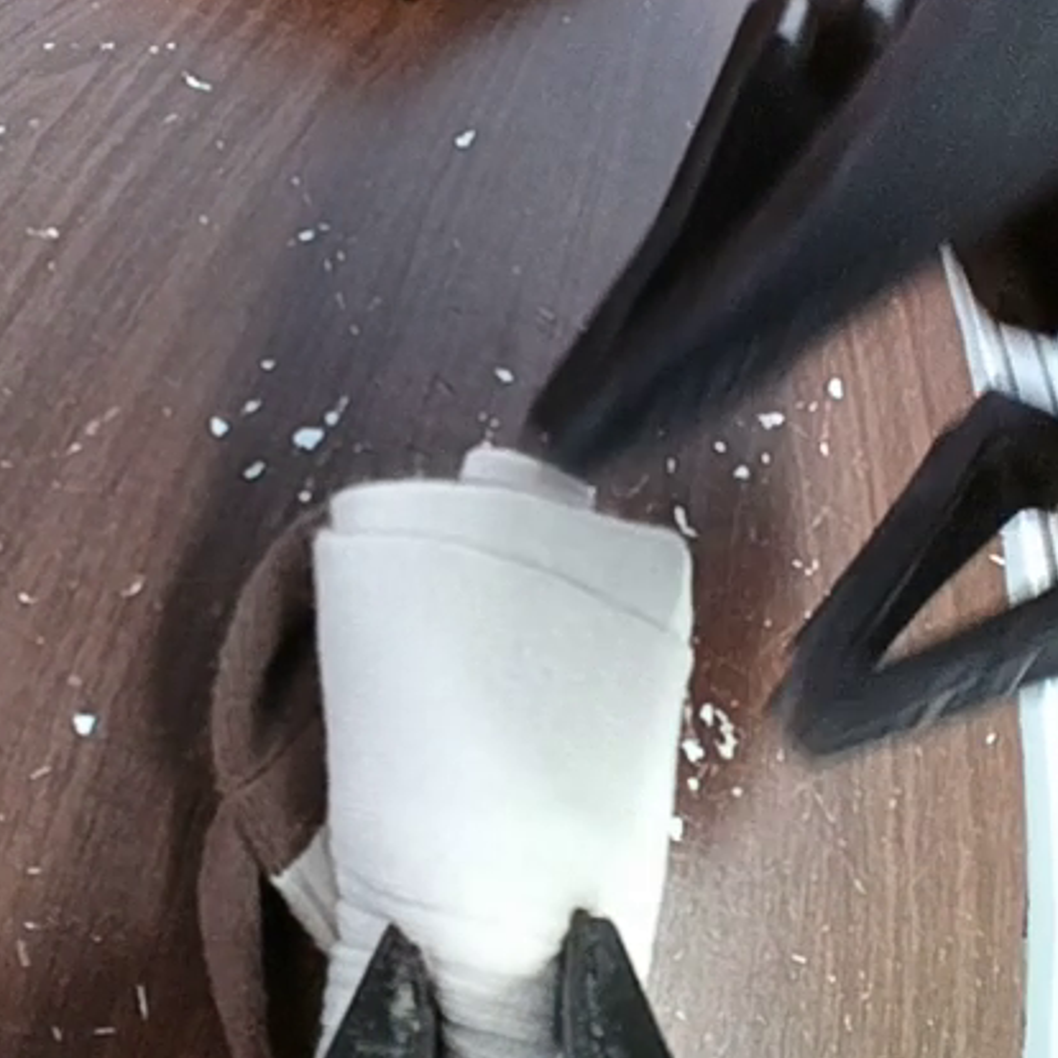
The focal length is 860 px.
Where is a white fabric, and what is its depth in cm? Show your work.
Pixel: (502, 622)
Edges: (328, 763), (674, 799)
Apparent span = sqrt((674 - 328)**2 + (799 - 763)**2) = 348 px
True span ~ 4.1 cm
Distance from the camera = focal length * true span / apparent span = 860 * 4.1 / 348 = 10.1 cm
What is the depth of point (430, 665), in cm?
9.2
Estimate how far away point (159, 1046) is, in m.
0.092
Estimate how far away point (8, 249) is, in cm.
13.7
